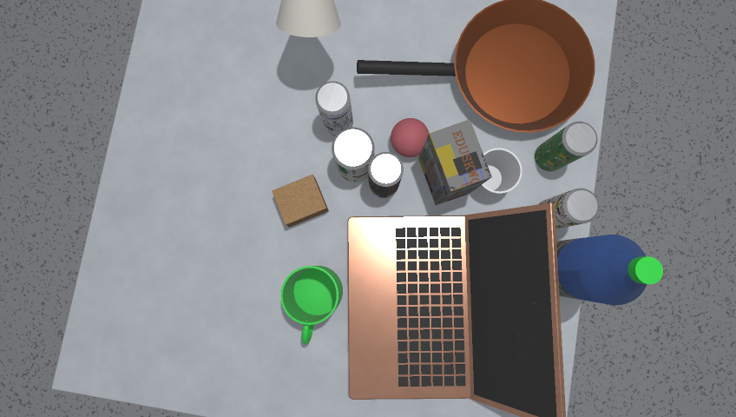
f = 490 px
What depth would a depth sensor at the camera report for the cup at (502, 171)? A rough figure will do.
0.85 meters.
What's the distance to the pan at (515, 65) from the camera position? A rough figure will do.
0.88 meters.
distance the pan at (515, 65) and the can at (384, 174)
A rough figure will do.
0.35 meters.
Work out how much farther the point at (648, 21) lies from the camera than the point at (540, 397) does. A rough figure will do.
1.17 meters.
